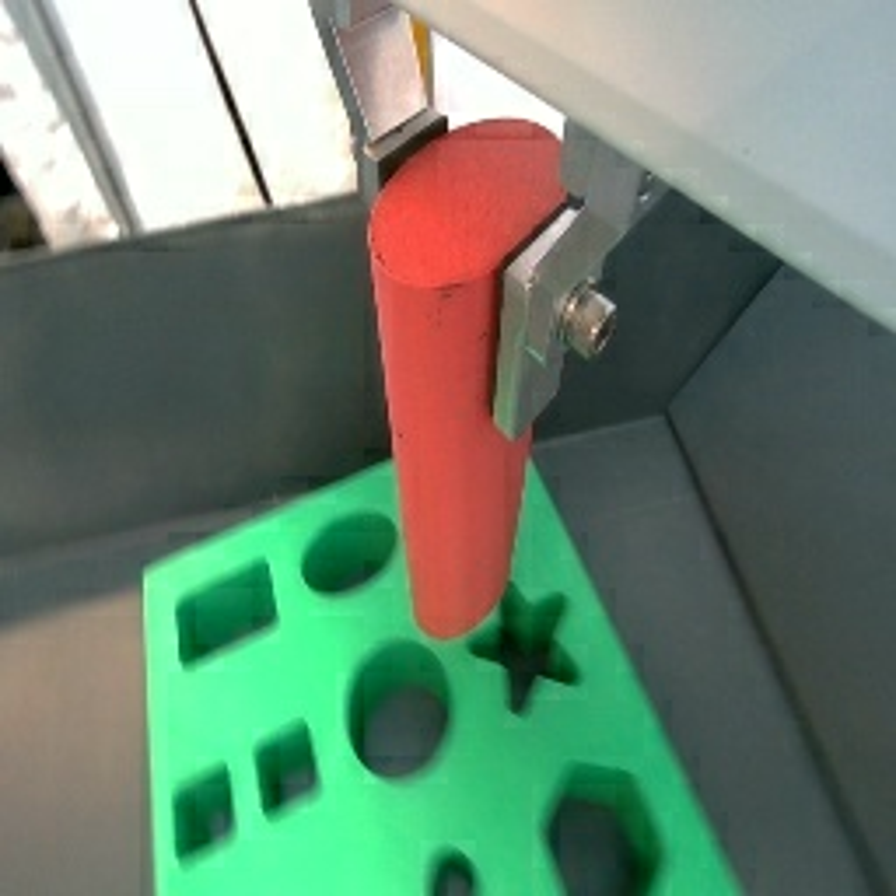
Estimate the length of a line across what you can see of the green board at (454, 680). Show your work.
Actual size ≈ 24.6 cm
Edge pixels: (148, 680), (635, 680)
Apparent size = 635 - 148 = 487 px
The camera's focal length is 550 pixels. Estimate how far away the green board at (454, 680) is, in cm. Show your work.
Distance = focal length · actual size / apparent size = 550 · 24.6 / 487 = 27.8 cm
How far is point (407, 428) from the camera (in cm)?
14.6
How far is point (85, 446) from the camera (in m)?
0.345
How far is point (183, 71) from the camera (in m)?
0.350
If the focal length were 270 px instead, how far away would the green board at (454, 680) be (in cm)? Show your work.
Distance = focal length · actual size / apparent size = 270 · 24.6 / 487 = 13.6 cm
